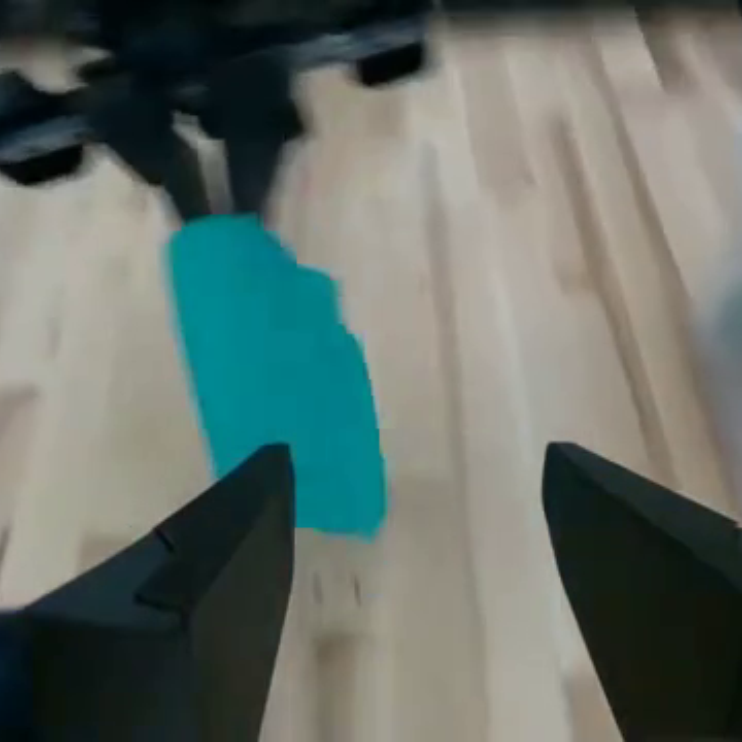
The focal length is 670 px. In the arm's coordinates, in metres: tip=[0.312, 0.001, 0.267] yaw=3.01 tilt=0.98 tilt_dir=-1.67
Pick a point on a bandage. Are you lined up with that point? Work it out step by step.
Bandage: pixel (271, 382)
Where the gripper would land if lowered straight down: (406, 719)
Error right in the picture ≈ -0.049 m
Error up in the picture ≈ 0.090 m
Picture right, in the arm's axes = (cos(yaw), sin(yaw)) = (cos(3.01), sin(3.01)) = (-0.991, 0.131)
Picture up, in the arm's axes = (-sin(yaw), cos(yaw)) = (-0.131, -0.991)
Move = error right × picture right + error up × picture up = -0.049 × (-0.991, 0.131) + 0.090 × (-0.131, -0.991) = (0.037, -0.096) m
Goal = tip + move = (0.312, 0.001) + (0.037, -0.096) = (0.349, -0.095) m
Distance to move = √(0.037² + (-0.096)²) = 0.103 m
Lined up (within 0.02 m)? 0.103 ≥ 0.02, so no
